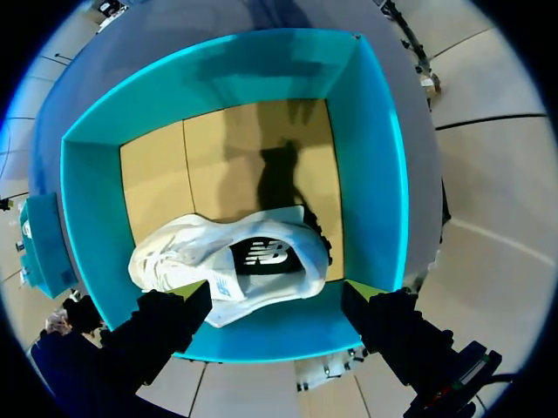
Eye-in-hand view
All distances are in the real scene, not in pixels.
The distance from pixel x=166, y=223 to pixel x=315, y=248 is 23.0cm.
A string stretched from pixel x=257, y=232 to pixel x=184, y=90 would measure 17.7cm.
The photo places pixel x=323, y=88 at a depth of 19.7cm.
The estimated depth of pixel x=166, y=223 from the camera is 25.4cm.
